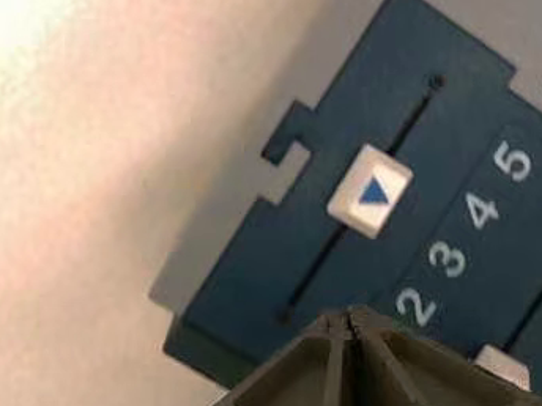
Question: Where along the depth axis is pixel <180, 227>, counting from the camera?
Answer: 25.7 cm

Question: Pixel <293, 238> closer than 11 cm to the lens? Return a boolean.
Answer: False

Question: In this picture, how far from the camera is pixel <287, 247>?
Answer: 17.2 cm

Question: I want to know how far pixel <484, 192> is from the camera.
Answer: 17.3 cm

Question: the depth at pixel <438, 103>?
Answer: 16.9 cm

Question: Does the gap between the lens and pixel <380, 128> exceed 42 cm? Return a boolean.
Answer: False

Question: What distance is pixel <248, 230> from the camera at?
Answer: 17.1 cm

